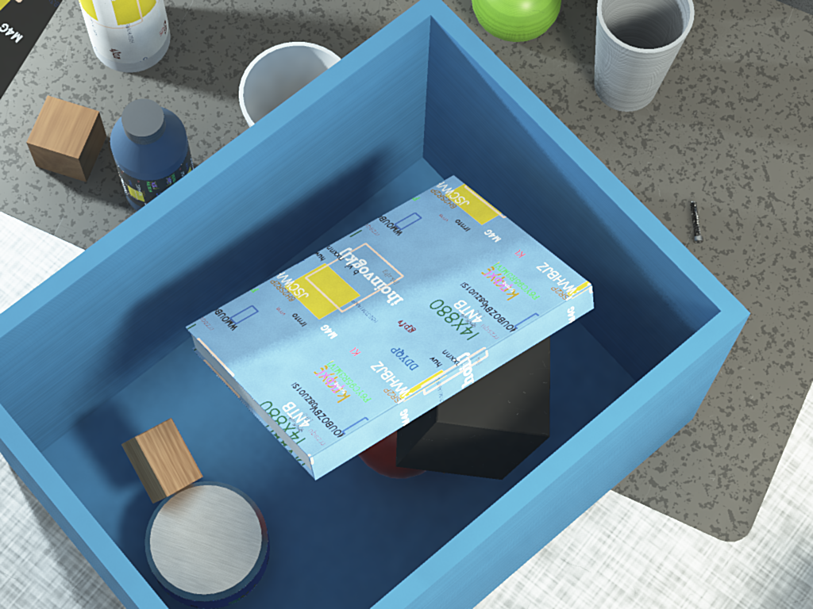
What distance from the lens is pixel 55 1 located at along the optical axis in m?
2.247

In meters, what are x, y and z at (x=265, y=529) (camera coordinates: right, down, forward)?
(-0.098, 0.156, 1.259)

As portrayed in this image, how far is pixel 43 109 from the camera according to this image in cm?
136.5

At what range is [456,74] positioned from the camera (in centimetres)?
122.6

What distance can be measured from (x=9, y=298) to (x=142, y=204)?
0.400 feet

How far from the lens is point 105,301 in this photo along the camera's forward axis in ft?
3.877

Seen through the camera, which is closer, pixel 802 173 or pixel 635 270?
pixel 635 270

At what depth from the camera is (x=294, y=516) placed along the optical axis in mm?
1295

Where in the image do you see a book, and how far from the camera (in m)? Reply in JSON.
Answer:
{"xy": [387, 323], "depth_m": 1.139}

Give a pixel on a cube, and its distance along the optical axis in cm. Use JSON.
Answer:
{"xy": [67, 138], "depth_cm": 135.6}

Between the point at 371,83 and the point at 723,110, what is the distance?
34.0cm

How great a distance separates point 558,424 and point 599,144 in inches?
9.12

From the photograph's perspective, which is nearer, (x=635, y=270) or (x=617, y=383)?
(x=635, y=270)

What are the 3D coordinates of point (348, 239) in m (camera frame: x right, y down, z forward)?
(-0.039, -0.043, 1.200)

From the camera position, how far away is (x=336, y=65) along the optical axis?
3.875 ft

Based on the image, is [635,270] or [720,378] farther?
[720,378]

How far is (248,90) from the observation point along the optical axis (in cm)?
133.2

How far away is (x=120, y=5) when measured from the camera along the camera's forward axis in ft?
4.361

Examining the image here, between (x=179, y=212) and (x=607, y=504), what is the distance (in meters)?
0.385
